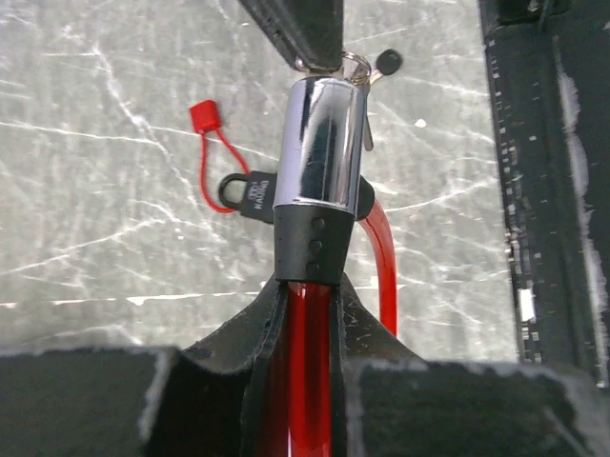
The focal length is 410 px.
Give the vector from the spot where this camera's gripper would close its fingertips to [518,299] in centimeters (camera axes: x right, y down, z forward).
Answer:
(20.0, 4.9, 22.9)

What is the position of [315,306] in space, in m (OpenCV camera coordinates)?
(0.003, 0.021, 0.112)

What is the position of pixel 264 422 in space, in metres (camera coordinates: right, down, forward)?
(-0.007, 0.033, 0.070)

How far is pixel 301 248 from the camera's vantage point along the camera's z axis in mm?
112

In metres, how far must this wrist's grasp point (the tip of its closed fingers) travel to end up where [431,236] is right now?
0.292

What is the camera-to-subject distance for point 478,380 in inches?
1.26

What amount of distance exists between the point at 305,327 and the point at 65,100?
62.7 centimetres

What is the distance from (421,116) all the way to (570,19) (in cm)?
17.8

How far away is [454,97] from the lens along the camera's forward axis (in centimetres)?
43.0

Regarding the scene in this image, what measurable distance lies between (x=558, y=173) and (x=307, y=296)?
1.224 ft

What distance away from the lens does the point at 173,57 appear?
554 millimetres

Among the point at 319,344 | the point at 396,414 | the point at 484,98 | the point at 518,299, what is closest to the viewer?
the point at 396,414

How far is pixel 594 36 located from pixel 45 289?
0.702 metres

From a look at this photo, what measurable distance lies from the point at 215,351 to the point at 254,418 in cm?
2.0

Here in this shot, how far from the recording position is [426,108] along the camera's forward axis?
43.8 cm

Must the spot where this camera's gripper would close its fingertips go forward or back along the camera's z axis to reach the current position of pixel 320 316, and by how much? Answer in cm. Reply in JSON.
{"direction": "back", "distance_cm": 3.7}

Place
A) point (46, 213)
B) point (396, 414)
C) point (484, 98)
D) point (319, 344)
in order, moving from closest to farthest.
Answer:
1. point (396, 414)
2. point (319, 344)
3. point (484, 98)
4. point (46, 213)

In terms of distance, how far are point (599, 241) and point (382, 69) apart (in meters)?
0.284

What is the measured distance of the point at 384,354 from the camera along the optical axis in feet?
0.251

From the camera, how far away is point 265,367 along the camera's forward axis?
6.9cm

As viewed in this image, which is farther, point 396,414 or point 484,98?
point 484,98

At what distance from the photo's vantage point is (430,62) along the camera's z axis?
0.445 m

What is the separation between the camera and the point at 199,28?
0.550 meters

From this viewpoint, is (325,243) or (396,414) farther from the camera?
(325,243)

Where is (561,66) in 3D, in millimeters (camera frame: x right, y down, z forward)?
(260, -165, 397)

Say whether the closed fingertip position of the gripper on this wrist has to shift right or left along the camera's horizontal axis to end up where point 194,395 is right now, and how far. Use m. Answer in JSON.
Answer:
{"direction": "left", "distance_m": 0.016}
